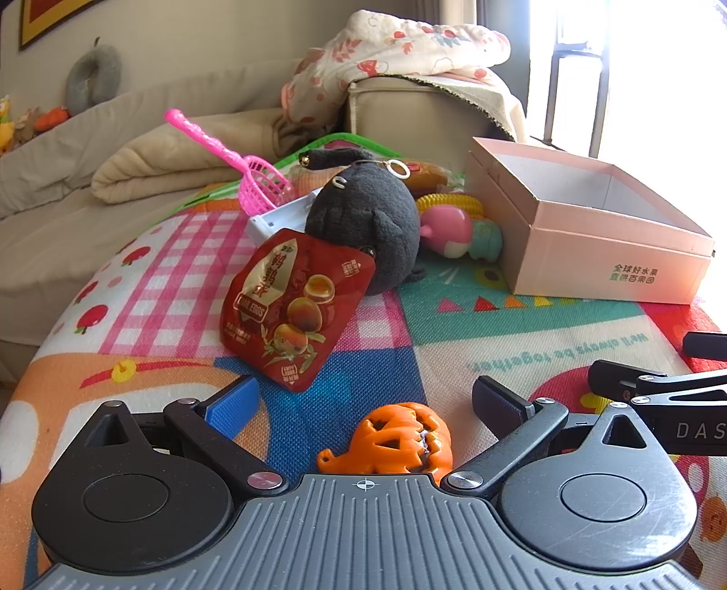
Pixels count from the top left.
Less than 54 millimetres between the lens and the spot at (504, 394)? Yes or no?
No.
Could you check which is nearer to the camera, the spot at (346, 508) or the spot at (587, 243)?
Weighing the spot at (346, 508) against the spot at (587, 243) for camera distance, the nearer is the spot at (346, 508).
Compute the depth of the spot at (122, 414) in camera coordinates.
The range from the camera to the spot at (122, 414) is 76 millimetres.
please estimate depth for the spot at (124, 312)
From the lens, the spot at (124, 312) is about 194 millimetres away.
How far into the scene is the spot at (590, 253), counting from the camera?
Seen from the camera, the spot at (590, 253) lies at a depth of 187 millimetres.
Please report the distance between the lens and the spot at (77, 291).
The scene depth at the spot at (77, 291) is 461 millimetres.
